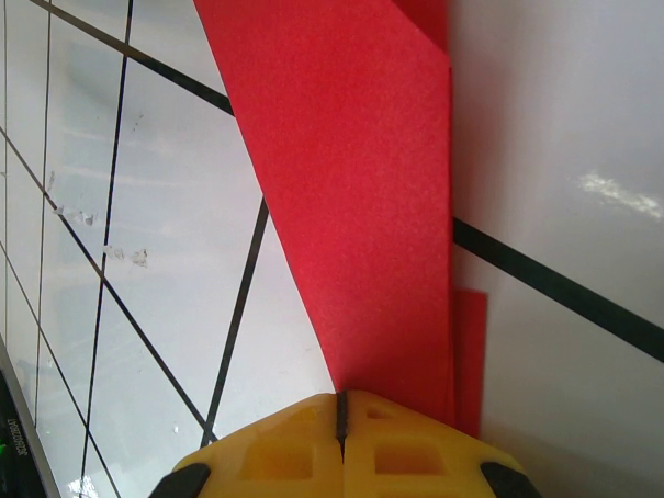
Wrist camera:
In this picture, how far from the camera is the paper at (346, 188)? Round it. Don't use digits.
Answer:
eight centimetres
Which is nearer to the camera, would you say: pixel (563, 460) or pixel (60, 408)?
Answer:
pixel (563, 460)
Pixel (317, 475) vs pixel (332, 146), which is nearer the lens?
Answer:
pixel (317, 475)
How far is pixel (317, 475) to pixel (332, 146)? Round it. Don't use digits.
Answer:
six centimetres
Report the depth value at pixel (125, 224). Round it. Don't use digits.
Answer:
eighteen centimetres
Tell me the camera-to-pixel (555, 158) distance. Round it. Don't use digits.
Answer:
six centimetres
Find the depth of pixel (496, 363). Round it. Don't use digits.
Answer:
seven centimetres
